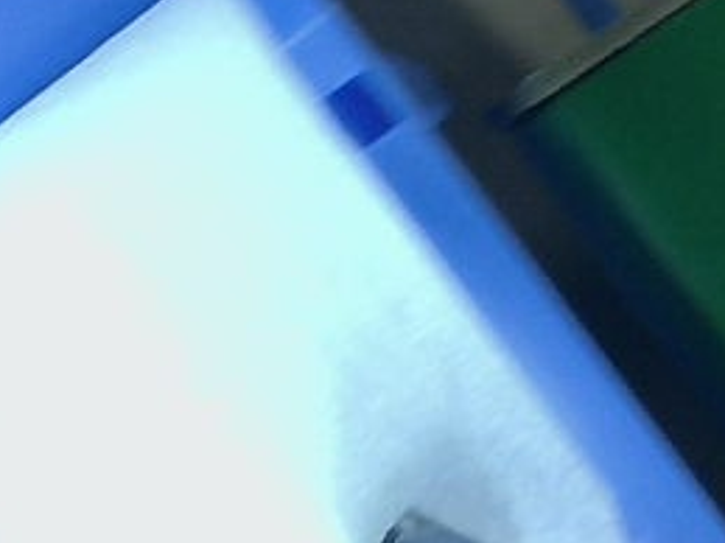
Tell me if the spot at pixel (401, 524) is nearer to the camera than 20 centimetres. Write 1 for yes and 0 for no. 0
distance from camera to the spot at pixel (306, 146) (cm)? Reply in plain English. Roughly 31.2 centimetres from the viewpoint.
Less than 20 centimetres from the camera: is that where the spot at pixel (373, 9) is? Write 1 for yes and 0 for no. 0
